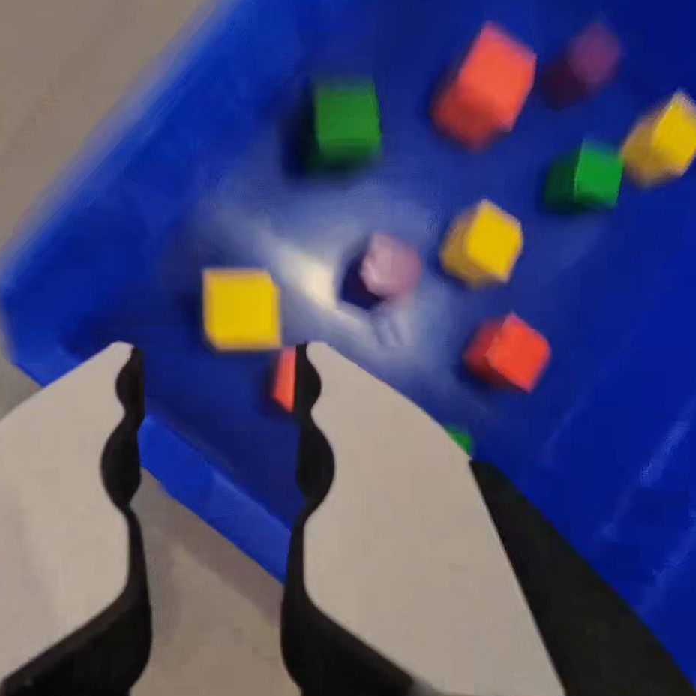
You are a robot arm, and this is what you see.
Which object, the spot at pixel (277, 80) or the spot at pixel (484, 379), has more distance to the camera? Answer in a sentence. The spot at pixel (484, 379) is more distant.
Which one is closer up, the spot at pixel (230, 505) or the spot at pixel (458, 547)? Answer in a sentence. The spot at pixel (458, 547) is in front.
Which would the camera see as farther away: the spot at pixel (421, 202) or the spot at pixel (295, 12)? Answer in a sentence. That's the spot at pixel (421, 202).
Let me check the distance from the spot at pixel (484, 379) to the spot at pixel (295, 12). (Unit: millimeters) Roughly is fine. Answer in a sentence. My estimate is 166 millimeters.
